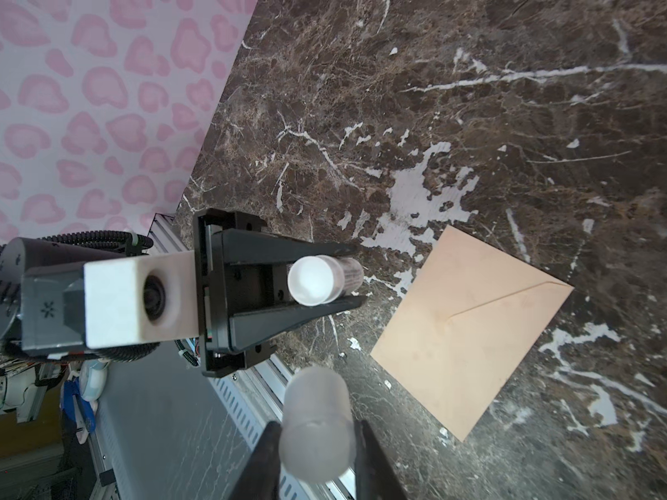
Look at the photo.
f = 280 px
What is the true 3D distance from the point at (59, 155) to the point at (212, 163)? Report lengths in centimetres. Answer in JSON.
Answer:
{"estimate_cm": 27.5}
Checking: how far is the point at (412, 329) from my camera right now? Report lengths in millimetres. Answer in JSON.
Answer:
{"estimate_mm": 304}
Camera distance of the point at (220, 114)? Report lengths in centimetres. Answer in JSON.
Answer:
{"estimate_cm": 57.1}
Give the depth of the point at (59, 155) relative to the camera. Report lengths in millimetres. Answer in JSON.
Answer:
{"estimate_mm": 495}
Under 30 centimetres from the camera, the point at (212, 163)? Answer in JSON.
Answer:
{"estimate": false}
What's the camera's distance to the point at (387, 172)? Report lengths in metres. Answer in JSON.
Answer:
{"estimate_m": 0.349}
